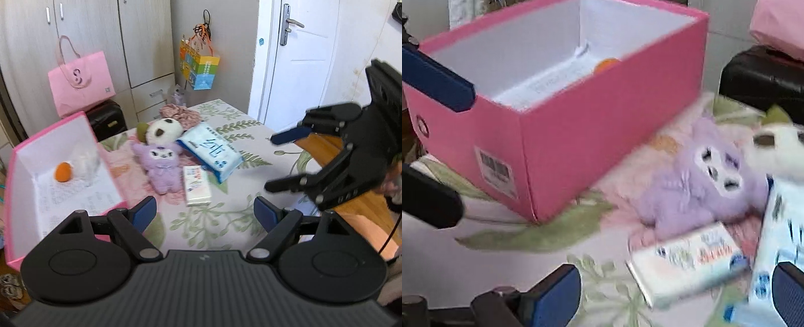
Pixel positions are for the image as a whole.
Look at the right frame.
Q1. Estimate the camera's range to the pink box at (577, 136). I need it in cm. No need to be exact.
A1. About 35 centimetres from the camera.

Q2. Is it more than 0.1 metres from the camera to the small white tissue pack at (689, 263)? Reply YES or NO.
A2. YES.

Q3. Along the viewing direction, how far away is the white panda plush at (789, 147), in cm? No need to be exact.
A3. It's 34 centimetres away.

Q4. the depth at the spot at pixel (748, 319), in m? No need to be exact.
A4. Estimated at 0.27 metres.

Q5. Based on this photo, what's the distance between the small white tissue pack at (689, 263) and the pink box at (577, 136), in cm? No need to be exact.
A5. 14 centimetres

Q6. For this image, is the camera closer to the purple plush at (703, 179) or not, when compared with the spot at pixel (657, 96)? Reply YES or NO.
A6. YES.

